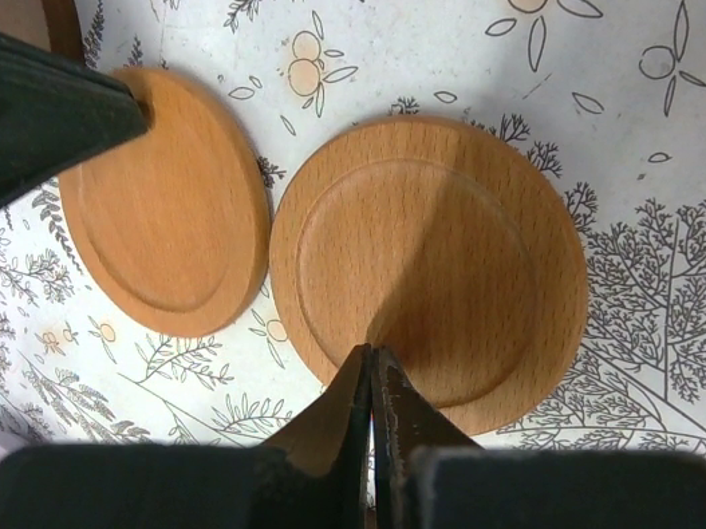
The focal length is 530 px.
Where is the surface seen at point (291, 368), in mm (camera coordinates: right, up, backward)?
(-21, -35, -176)

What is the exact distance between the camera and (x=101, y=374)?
9.00 inches

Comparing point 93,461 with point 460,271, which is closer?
point 93,461

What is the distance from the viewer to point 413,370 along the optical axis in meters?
0.145

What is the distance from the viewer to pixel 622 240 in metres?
0.118

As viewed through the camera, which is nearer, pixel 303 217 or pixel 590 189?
pixel 590 189

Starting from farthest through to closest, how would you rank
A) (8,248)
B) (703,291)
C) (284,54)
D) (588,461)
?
(8,248) > (284,54) > (703,291) > (588,461)

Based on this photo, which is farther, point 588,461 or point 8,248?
point 8,248

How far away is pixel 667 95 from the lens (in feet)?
0.351

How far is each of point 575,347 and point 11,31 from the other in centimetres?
20.0

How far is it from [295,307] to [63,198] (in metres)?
0.102

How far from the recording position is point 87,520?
0.101 feet

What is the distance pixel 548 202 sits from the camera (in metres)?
0.118

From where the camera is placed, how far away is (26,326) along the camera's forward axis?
0.245 m

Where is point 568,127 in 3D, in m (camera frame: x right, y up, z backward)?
(0.049, 0.031, -0.117)

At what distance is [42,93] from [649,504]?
0.159 meters

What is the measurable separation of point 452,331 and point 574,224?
41mm

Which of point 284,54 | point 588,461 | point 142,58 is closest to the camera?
point 588,461

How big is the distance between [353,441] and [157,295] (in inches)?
5.16

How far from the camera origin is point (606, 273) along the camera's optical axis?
0.122 metres

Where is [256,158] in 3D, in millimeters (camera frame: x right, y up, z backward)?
(-29, 31, -159)

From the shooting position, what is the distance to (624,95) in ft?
0.363

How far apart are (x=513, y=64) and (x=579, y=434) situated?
9.5 centimetres
